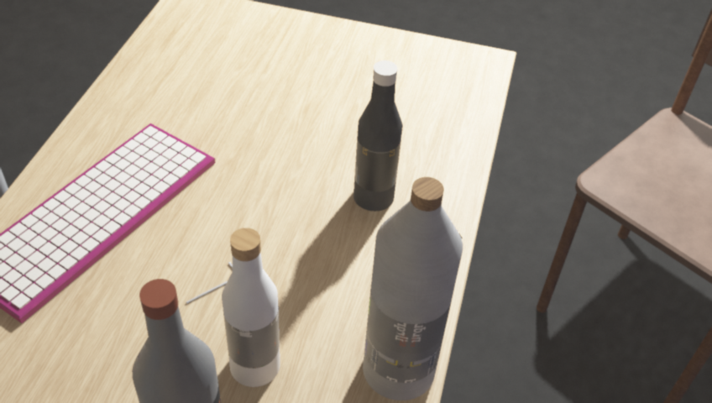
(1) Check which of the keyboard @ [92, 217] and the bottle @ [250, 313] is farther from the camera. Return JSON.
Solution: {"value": "keyboard"}
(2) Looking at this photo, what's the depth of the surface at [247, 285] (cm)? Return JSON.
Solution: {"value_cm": 83.1}
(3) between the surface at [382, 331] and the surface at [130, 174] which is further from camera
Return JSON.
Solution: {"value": "surface at [130, 174]"}
